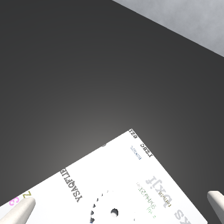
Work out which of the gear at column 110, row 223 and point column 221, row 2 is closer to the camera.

gear at column 110, row 223

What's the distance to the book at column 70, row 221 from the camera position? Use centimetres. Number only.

17.1

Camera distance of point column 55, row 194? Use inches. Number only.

7.2

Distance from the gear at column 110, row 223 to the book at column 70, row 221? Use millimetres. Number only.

39

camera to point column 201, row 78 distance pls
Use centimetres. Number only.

32.7

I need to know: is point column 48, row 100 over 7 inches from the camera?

Yes.

